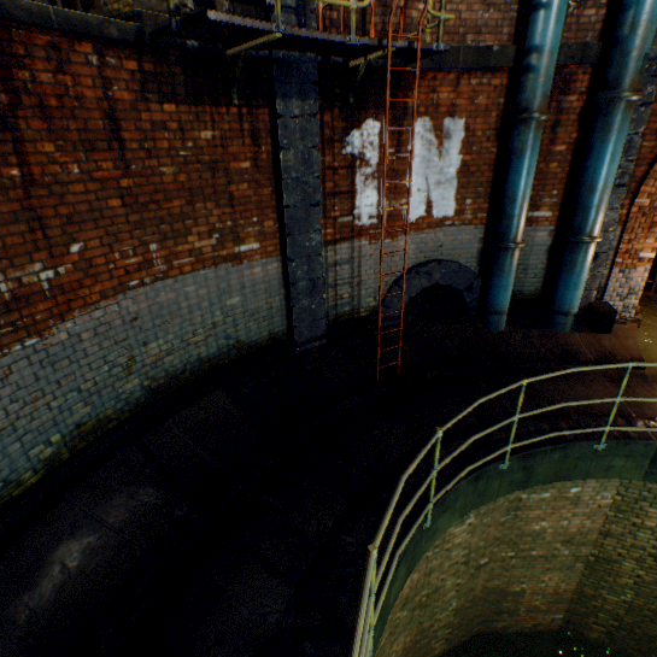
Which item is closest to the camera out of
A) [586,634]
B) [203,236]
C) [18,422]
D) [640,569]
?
[18,422]

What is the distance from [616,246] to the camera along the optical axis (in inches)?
291

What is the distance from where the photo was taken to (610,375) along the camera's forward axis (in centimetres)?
666

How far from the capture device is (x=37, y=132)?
3.43 meters

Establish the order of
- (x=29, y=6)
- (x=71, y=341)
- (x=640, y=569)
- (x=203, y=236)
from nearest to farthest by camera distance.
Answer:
1. (x=29, y=6)
2. (x=71, y=341)
3. (x=203, y=236)
4. (x=640, y=569)

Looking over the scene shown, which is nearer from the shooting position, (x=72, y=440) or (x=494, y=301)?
(x=72, y=440)

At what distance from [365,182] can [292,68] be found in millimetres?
2010

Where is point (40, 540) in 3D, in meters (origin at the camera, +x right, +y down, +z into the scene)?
(-2.77, 2.03, 3.58)

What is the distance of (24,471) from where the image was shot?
146 inches

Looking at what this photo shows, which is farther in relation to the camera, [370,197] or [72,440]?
[370,197]

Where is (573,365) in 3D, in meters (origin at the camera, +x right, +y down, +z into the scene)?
(4.34, 0.67, 6.97)

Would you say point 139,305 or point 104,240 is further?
point 139,305

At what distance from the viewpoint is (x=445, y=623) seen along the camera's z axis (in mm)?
6818

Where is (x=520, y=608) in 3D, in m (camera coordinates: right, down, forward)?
(3.62, 5.30, 7.29)

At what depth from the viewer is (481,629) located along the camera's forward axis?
24.8 ft

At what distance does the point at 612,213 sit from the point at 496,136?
2524 mm

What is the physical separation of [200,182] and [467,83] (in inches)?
181

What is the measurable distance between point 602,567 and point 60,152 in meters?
9.74

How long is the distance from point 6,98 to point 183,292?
250cm

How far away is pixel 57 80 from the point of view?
3.49 metres

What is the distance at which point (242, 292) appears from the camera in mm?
5820

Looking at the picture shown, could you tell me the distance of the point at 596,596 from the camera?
22.9 feet

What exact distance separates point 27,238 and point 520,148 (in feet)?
22.4
